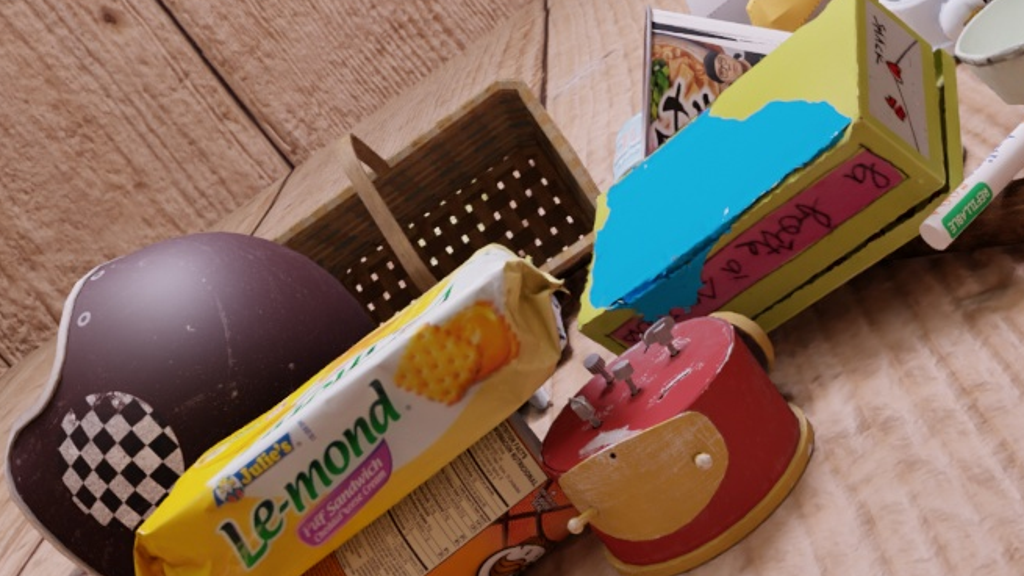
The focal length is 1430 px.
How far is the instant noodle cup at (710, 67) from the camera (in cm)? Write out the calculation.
Endpoints: (644, 33), (790, 33)
Actual size ≈ 10.1 cm
Apparent size = 790 - 644 = 146 px
Depth = focal length · actual size / apparent size = 1430 · 10.1 / 146 = 98.9 cm
